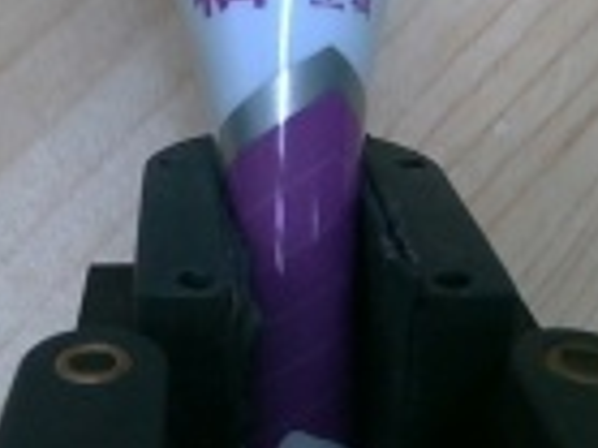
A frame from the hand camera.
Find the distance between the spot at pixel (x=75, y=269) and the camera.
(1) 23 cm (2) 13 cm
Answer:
(2)
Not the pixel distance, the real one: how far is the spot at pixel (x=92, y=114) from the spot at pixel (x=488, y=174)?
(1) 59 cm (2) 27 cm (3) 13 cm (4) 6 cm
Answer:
(4)
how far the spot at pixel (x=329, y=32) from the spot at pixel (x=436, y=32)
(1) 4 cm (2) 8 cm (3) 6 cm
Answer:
(3)
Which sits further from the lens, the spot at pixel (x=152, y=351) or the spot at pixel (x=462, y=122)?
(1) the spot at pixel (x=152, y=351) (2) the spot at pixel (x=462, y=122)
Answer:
(2)
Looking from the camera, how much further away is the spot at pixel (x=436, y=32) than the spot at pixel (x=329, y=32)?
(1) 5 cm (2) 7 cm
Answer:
(1)
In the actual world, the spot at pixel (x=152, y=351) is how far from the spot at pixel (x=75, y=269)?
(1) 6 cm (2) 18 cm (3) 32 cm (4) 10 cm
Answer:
(1)
